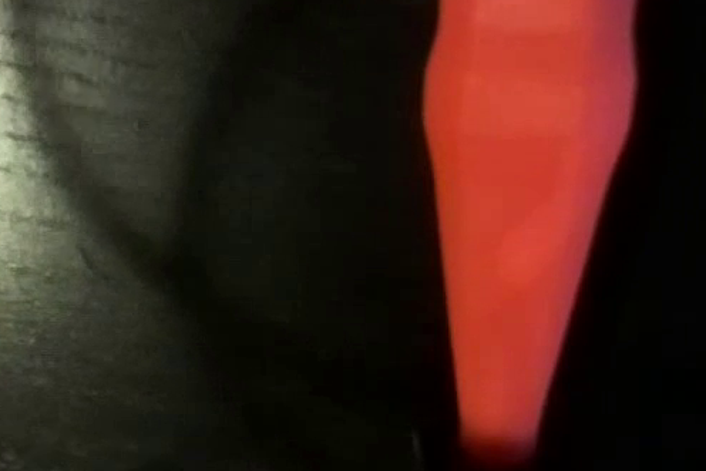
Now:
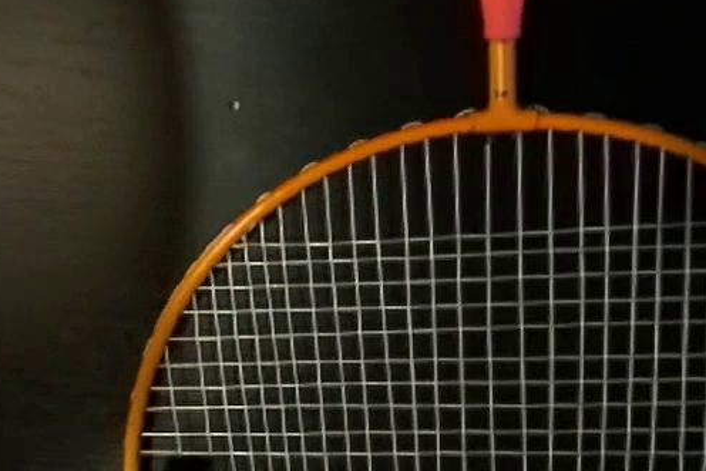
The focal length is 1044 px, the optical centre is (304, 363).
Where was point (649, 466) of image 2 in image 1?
out of view
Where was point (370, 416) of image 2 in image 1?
out of view
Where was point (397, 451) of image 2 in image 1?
out of view
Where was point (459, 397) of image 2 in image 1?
out of view
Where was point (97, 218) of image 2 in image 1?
out of view
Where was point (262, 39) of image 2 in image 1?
[52, 335]
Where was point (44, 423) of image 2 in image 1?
out of view
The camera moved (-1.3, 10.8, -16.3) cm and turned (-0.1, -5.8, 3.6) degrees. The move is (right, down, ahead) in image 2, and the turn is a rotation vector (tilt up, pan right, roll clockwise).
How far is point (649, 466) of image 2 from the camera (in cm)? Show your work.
Same point in image 1: out of view, so can't triangulate
Depth ≈ 38.1 cm
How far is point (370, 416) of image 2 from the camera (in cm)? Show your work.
Same point in image 1: out of view, so can't triangulate
Depth ≈ 39.7 cm
